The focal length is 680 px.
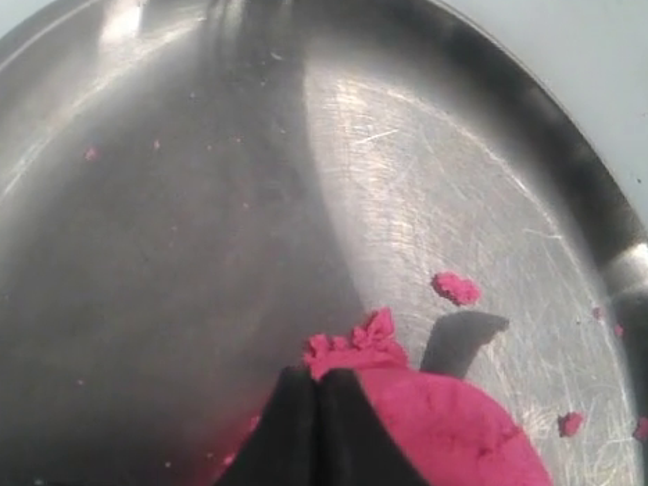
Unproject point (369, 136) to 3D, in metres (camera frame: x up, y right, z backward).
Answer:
(0.032, 0.014, -0.203)

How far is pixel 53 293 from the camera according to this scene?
13.5 centimetres

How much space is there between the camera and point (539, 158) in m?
0.246

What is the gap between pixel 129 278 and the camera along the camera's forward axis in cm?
14.5

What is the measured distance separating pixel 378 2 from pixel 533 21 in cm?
10.7

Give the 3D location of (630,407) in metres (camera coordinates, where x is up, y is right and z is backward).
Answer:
(-0.058, 0.108, -0.245)

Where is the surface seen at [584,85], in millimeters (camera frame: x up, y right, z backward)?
(68, 112, -297)

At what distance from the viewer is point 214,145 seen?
16.8 centimetres

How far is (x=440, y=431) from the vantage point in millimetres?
148

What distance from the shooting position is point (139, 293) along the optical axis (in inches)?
5.74

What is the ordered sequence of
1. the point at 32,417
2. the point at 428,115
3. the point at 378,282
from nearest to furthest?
the point at 32,417, the point at 378,282, the point at 428,115

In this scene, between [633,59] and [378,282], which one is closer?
[378,282]

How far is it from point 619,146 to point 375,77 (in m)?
0.143

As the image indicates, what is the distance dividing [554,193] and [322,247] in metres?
0.108

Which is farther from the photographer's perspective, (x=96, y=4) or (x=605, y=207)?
(x=605, y=207)

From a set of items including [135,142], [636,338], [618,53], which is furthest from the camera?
[618,53]

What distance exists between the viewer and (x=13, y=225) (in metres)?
0.134

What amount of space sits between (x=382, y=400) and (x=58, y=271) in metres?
0.072

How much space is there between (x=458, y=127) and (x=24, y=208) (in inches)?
5.68

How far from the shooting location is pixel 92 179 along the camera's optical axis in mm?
146

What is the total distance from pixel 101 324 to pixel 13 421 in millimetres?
24

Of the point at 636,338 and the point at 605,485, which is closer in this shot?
the point at 605,485

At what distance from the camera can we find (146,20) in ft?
0.541
